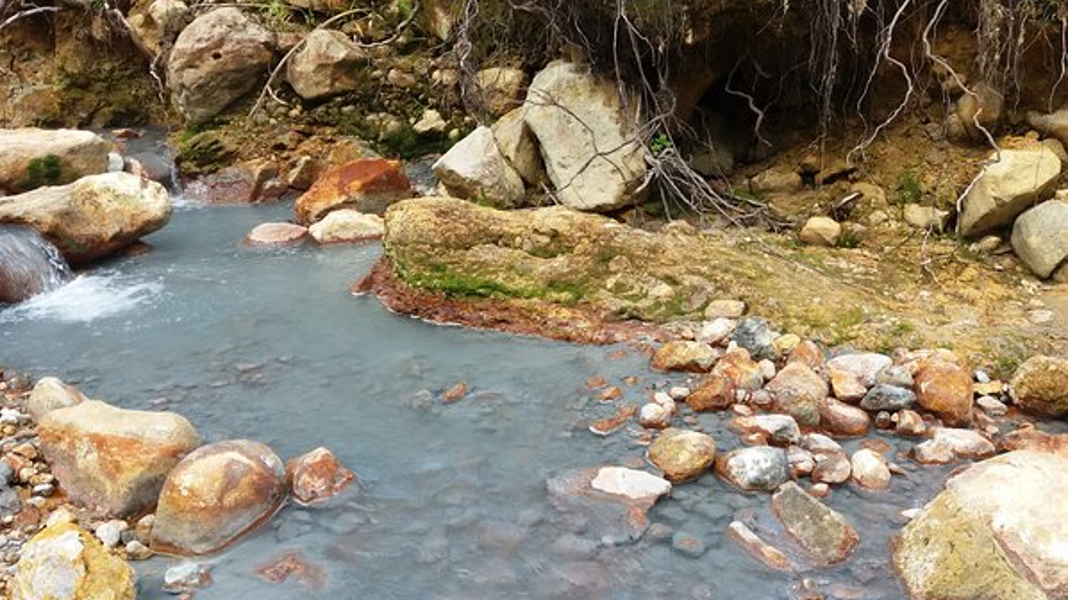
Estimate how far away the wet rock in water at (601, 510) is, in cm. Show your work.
Opposite edges: (546, 489), (671, 489)
True size ~ 35.6 cm
Size in the image = 671 - 546 = 125 px
Focal length ~ 890 px
Distance from the camera = focal length * true size / size in the image = 890 * 35.6 / 125 = 253.5 cm
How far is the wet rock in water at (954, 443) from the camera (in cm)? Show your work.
Opposite edges: (913, 447), (995, 447)
True size ~ 24.8 cm
Size in the image = 995 - 913 = 82 px
Distance from the camera = focal length * true size / size in the image = 890 * 24.8 / 82 = 269.2 cm
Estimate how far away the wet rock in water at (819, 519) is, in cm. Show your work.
Opposite edges: (779, 486), (846, 559)
True size ~ 25.8 cm
Size in the image = sqrt((846 - 779)**2 + (559 - 486)**2) = 99 px
Distance from the camera = focal length * true size / size in the image = 890 * 25.8 / 99 = 231.9 cm
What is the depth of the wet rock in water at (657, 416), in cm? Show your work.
Opposite edges: (637, 415), (672, 415)
True size ~ 11.6 cm
Size in the image = 672 - 637 = 35 px
Distance from the camera = focal length * true size / size in the image = 890 * 11.6 / 35 = 295.0 cm
